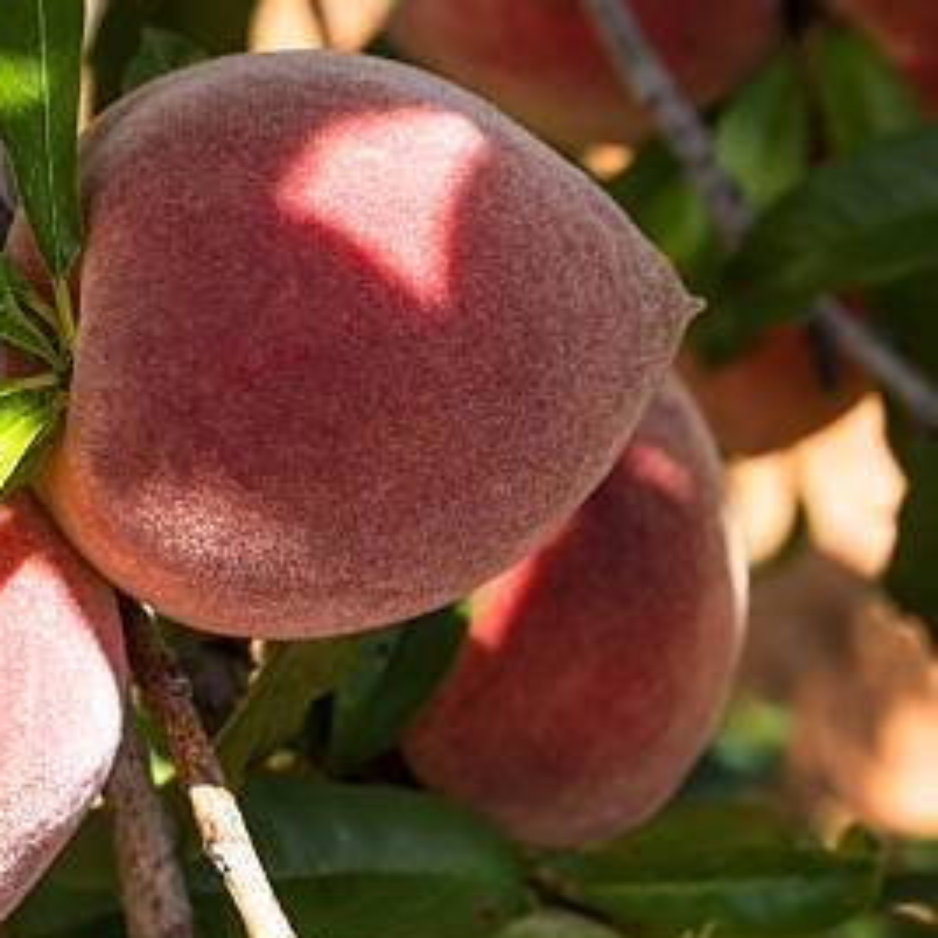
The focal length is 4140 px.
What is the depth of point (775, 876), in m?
0.63
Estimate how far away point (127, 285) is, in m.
0.49
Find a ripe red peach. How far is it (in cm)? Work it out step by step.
Position in the image: (337, 341)
Edges: (50, 460), (631, 229)
Span in the image = sqrt((631 - 50)**2 + (460 - 229)**2) = 625 px
True span ~ 7.4 cm
Distance from the camera = focal length * true span / span in the image = 4140 * 7.4 / 625 = 49.0 cm
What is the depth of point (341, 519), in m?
0.48
